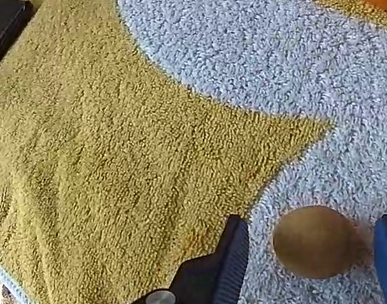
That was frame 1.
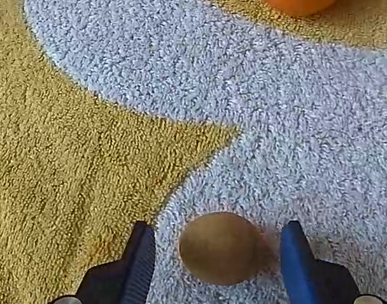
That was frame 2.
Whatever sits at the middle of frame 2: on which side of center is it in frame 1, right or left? right
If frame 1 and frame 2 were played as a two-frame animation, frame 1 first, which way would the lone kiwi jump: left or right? left
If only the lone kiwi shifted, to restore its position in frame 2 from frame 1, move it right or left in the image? left
